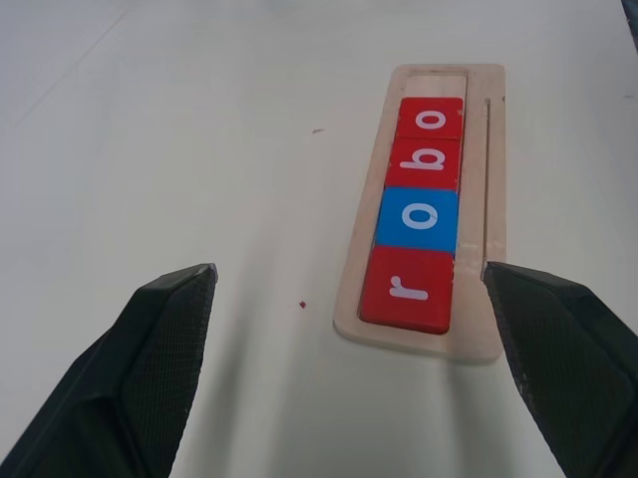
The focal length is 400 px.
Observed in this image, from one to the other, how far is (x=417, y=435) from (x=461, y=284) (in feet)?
0.168

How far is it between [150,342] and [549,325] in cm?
7.4

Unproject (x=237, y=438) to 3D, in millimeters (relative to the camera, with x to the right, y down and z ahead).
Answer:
(-26, 63, 124)

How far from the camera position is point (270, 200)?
0.592ft

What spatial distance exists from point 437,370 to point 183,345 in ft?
0.271

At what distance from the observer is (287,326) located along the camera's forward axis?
0.144 meters

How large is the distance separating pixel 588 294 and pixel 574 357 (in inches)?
0.52

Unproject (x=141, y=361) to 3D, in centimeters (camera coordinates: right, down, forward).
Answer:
(-2.9, 2.0, 6.3)

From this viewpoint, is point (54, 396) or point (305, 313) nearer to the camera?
point (54, 396)

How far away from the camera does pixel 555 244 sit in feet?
0.474

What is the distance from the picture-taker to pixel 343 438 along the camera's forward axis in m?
0.119

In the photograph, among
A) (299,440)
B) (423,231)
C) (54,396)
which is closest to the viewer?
(54,396)

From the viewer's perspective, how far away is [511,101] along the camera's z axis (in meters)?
0.191

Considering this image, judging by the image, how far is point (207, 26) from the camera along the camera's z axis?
0.286 m

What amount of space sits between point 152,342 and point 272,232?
10.6 centimetres

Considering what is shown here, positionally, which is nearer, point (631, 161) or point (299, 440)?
point (299, 440)

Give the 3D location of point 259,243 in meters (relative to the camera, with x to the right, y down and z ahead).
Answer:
(-0.025, 0.001, 0.168)

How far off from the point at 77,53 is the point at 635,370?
368 millimetres

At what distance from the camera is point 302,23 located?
26.5cm

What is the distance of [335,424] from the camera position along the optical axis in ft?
0.400

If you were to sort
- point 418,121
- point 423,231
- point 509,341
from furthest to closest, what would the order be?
point 418,121, point 423,231, point 509,341

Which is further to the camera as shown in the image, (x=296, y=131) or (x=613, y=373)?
(x=296, y=131)

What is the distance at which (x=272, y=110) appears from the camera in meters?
0.217
